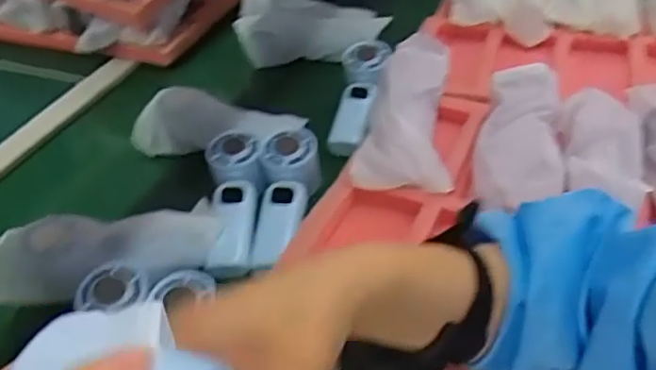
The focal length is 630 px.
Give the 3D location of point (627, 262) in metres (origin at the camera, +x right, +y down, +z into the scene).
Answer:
(0.161, 0.042, 0.338)

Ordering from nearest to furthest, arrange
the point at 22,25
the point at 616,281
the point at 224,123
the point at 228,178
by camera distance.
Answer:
the point at 616,281 < the point at 228,178 < the point at 224,123 < the point at 22,25

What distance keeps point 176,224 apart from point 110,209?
1.075ft

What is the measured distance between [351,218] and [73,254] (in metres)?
0.24

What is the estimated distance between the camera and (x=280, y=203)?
1.904ft

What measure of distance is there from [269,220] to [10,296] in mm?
223

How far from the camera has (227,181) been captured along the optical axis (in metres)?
0.60

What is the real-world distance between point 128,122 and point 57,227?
0.31 meters

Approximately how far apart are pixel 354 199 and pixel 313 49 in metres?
0.31

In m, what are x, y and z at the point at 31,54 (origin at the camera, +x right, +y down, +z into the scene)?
(-0.418, -0.184, 0.883)

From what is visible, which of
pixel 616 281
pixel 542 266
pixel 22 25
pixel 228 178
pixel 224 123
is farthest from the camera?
pixel 22 25

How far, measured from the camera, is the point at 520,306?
0.36m

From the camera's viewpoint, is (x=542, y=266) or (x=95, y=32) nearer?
(x=542, y=266)

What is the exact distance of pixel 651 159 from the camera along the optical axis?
21.65 inches

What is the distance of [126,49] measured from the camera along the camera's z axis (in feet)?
2.75

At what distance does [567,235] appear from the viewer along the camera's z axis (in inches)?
15.06

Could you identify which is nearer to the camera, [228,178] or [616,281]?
[616,281]

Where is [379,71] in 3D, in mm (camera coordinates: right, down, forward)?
(58, -127, 704)

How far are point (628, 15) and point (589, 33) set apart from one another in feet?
0.17

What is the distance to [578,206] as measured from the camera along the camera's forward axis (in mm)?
397

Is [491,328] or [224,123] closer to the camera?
[491,328]

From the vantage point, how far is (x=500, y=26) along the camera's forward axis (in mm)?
771

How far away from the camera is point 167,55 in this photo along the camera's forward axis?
0.83 metres
